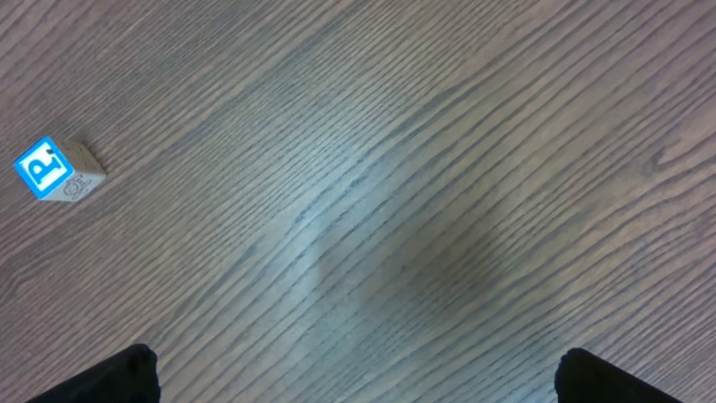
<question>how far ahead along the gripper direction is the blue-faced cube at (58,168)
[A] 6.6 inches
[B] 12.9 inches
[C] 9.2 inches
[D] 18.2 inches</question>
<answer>[A]</answer>
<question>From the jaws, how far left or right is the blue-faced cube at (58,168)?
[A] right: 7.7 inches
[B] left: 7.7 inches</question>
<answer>[B]</answer>
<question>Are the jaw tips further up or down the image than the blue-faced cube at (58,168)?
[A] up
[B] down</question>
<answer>[B]</answer>
